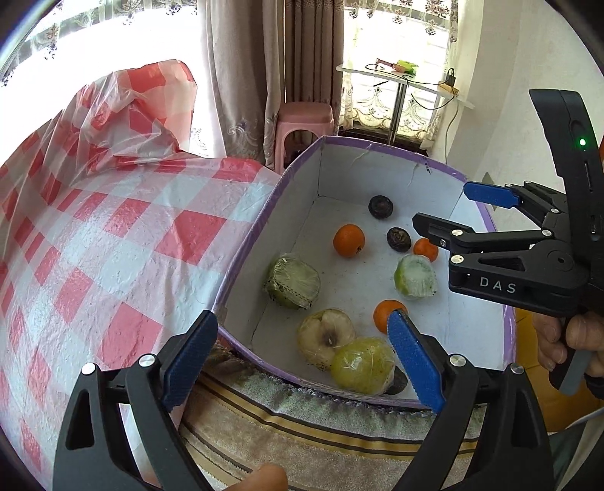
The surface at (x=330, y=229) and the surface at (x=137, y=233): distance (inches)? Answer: roughly 10.5 in
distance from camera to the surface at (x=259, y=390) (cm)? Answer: It's 14.6 cm away.
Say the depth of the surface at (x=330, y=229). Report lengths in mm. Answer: Its depth is about 354 mm.
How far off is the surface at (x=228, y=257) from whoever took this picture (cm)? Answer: Estimated at 18.2 cm.
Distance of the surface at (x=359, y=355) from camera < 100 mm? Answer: no
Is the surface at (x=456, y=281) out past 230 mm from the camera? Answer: no
